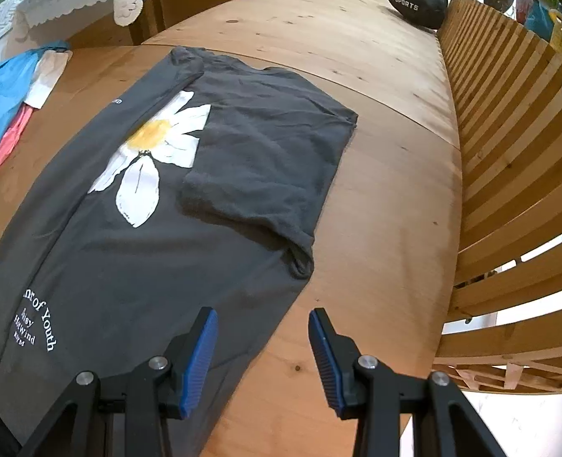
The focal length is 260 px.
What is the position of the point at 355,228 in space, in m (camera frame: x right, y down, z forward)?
(0.079, -0.001, 0.265)

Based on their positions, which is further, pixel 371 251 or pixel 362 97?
pixel 362 97

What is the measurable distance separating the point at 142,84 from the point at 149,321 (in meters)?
0.35

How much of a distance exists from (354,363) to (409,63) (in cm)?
66.4

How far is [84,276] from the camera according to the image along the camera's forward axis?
204 millimetres

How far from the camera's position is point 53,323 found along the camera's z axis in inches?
6.95

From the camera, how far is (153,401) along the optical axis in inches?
2.20

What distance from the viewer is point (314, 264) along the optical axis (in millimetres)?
239

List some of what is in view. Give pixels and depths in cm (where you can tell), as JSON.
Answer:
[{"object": "slatted light-wood railing", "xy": [512, 156]}, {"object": "broad pale-brown wooden table", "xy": [365, 73], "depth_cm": 40.9}, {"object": "dark T-shirt", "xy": [144, 227], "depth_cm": 23.4}]

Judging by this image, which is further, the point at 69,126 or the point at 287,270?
the point at 69,126

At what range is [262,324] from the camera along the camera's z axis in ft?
0.70

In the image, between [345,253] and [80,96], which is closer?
[345,253]

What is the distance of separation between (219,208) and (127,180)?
0.391 ft

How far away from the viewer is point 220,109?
12.19 inches

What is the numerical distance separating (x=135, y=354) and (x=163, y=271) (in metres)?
0.08

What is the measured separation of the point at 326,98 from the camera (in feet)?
1.14

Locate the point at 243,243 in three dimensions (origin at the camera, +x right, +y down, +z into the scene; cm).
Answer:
(-3.6, 1.4, 24.1)

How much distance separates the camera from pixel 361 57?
44.0 centimetres
